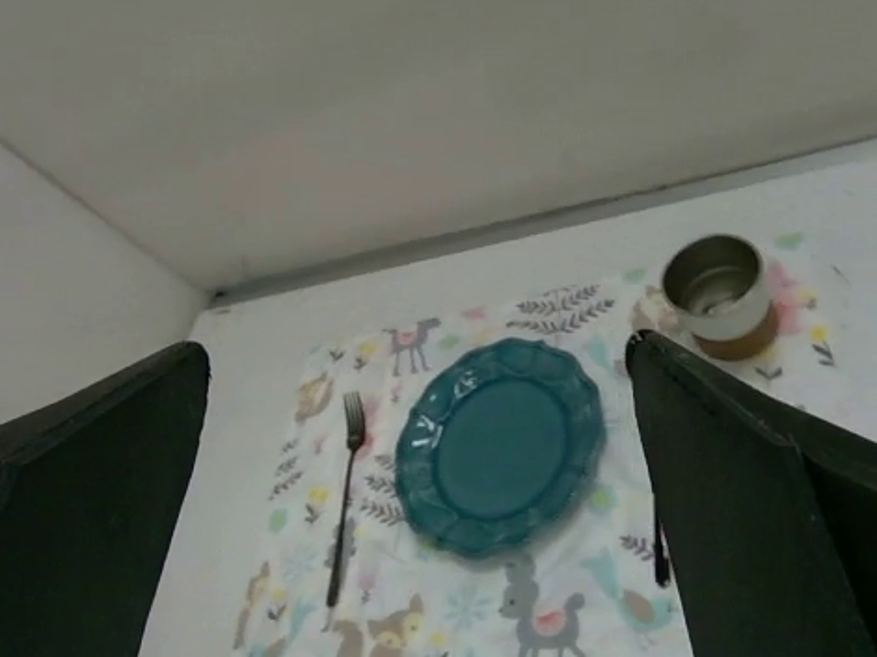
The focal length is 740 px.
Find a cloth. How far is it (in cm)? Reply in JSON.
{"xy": [421, 609], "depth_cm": 60.6}
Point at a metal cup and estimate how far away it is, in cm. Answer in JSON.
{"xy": [714, 281], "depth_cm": 58.4}
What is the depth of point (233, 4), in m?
0.689
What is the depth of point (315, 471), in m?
0.763
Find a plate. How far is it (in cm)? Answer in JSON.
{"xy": [503, 436], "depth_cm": 66.0}
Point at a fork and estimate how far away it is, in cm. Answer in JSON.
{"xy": [354, 414], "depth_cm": 77.8}
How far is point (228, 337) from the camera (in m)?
1.001
